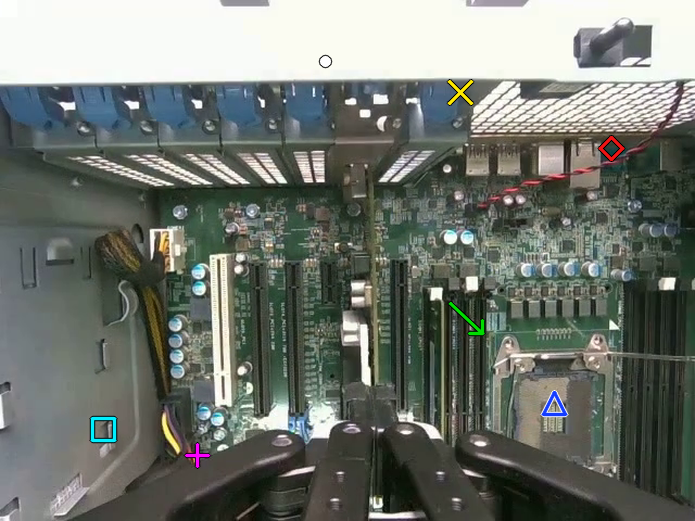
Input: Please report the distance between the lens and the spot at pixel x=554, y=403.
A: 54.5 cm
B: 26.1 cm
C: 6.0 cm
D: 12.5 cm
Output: B
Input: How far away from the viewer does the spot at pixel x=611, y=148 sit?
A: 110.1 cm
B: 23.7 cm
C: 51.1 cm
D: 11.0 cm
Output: B
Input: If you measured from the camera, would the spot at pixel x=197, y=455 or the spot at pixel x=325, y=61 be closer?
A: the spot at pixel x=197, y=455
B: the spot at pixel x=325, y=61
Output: B
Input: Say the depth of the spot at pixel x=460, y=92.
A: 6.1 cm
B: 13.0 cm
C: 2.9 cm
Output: B
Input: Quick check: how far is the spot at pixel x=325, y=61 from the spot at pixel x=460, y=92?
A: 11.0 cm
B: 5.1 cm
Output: B
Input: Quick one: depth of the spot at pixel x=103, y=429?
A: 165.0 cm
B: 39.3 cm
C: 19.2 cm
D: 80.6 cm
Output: C
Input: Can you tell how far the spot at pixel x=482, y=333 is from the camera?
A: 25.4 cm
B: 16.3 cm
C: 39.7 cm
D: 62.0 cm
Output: A
